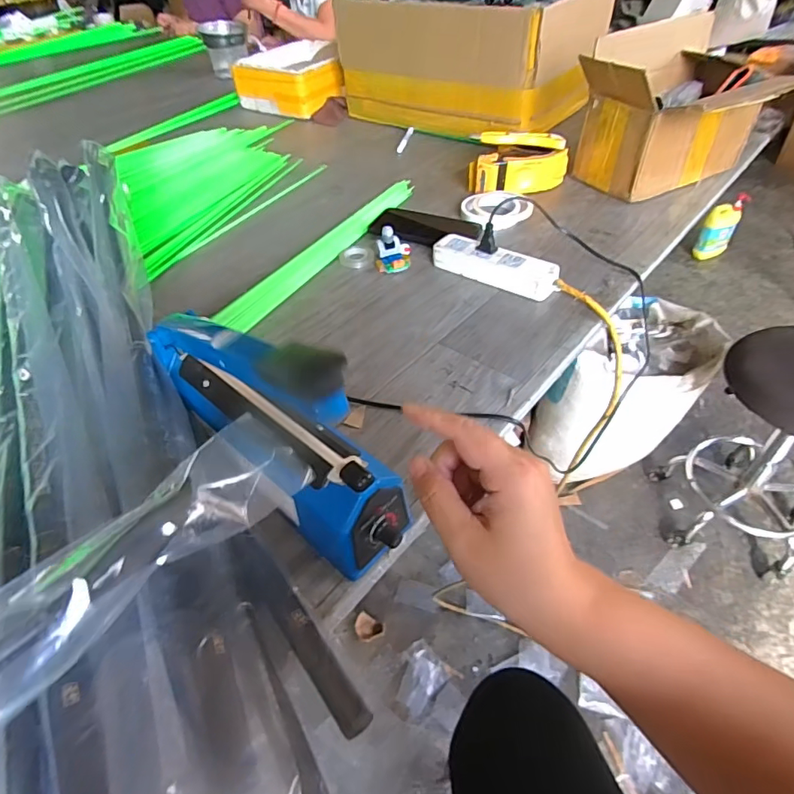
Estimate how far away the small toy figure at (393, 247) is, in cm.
68.7
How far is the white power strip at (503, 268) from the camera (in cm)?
65.9
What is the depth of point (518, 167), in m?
0.79
